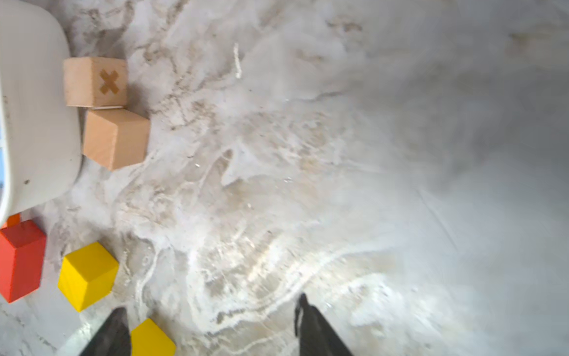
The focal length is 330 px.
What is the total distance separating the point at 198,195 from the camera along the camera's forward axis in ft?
0.670

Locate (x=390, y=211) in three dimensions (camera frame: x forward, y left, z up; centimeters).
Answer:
(16.7, -4.6, -1.3)

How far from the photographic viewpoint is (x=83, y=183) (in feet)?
0.799

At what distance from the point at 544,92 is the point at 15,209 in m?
0.281

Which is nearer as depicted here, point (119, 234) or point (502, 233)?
point (502, 233)

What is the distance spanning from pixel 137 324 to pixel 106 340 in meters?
0.198

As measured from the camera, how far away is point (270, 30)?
16.7 cm

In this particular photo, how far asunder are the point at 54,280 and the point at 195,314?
16.6 cm

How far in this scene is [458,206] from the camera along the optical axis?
0.519 feet

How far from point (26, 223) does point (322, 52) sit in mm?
299

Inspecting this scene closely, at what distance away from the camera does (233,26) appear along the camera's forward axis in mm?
173

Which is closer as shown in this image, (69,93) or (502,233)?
(502,233)

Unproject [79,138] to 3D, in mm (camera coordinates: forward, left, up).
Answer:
(226, 158, 28)

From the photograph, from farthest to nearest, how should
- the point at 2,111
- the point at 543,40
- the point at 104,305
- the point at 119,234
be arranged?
the point at 104,305
the point at 119,234
the point at 2,111
the point at 543,40

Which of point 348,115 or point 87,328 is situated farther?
point 87,328

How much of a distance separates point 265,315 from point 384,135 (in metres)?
0.116

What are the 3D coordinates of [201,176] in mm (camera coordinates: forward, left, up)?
(201, 52, 1)

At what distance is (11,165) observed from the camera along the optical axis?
0.565 ft

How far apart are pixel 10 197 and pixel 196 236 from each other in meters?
0.119

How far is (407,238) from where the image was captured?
0.550 feet

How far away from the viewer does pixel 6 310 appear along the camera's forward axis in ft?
1.085

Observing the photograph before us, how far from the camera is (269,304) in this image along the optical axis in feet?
0.660

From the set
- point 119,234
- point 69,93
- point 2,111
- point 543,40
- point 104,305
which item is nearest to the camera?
point 543,40
